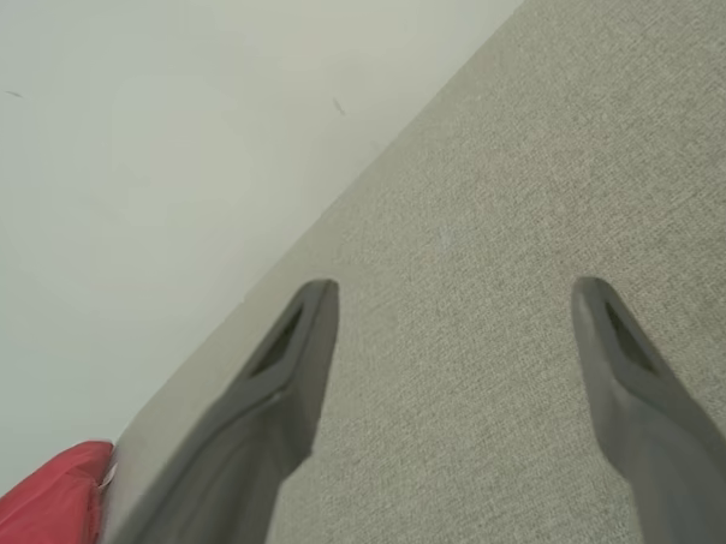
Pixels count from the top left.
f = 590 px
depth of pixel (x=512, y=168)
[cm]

approx. 25.5 centimeters

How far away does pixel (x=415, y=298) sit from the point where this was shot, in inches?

approx. 10.7 inches

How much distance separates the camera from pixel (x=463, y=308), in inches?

approx. 9.4 inches

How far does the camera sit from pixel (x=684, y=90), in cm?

approx. 18.8 centimeters

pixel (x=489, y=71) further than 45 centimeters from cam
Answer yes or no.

no

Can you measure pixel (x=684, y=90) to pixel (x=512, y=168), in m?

approx. 0.083 meters

